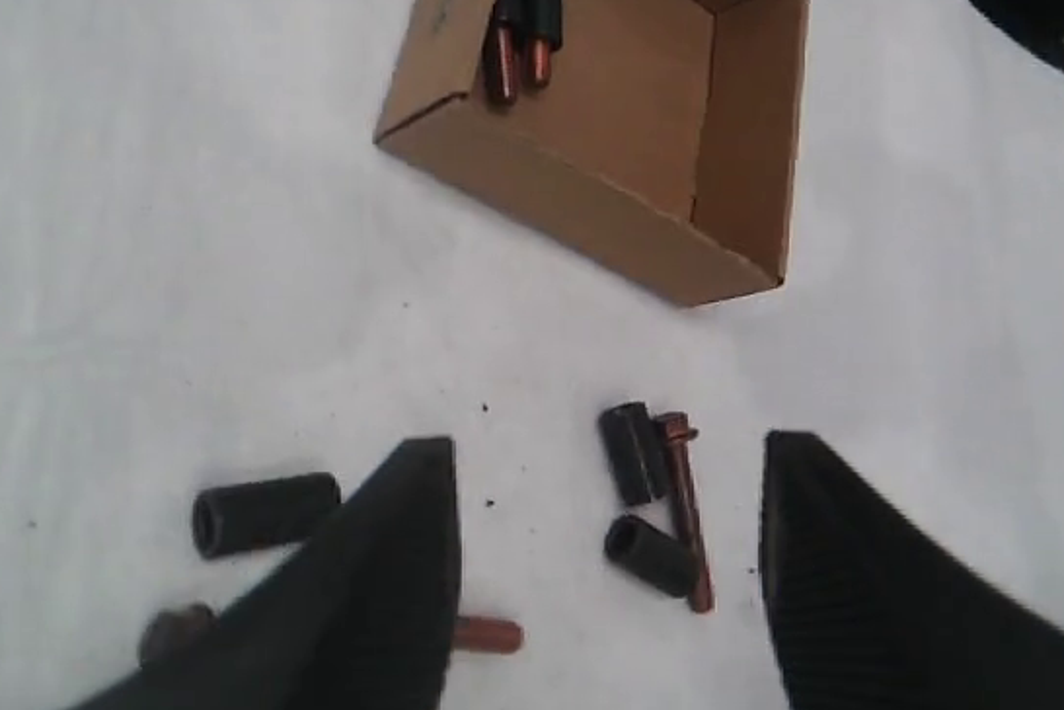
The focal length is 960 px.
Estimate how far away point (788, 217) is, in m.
0.363
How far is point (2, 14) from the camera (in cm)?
24.4
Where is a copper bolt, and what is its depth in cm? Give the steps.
Pixel: (675, 426)
Endpoints: (674, 414), (710, 610)
Apparent size = √((710 − 674)² + (610 − 414)²) = 199 px
Physical size ≈ 7.4 cm
Distance from the camera = focal length × physical size ÷ apparent size = 960 × 7.4 ÷ 199 = 35.7 cm
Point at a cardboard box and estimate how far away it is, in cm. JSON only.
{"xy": [657, 147], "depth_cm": 39.5}
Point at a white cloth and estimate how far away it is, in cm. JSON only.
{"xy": [225, 295], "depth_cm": 26.5}
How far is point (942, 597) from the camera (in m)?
0.079
